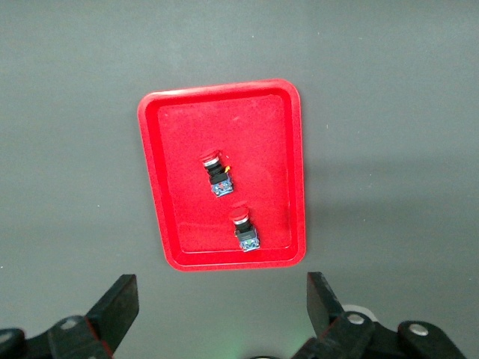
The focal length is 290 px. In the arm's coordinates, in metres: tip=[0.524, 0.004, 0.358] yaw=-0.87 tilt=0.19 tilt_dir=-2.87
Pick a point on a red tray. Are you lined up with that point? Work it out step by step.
Red tray: pixel (248, 121)
Spot straight below the gripper: (251, 165)
Offset right in the picture ≈ -0.004 m
Offset up in the picture ≈ 0.076 m
Picture right, in the arm's axes = (cos(yaw), sin(yaw)) = (cos(-0.87), sin(-0.87)) = (0.645, -0.764)
Picture up, in the arm's axes = (-sin(yaw), cos(yaw)) = (0.764, 0.645)
Move = offset right · picture right + offset up · picture up = -0.004 · (0.645, -0.764) + 0.076 · (0.764, 0.645) = (0.055, 0.052) m
Target = tip + move = (0.524, 0.004) + (0.055, 0.052) = (0.579, 0.056) m
Distance to move = √(0.055² + 0.052²) = 0.076 m
Lined up (within 0.02 m)? 0.076 ≥ 0.02, so no
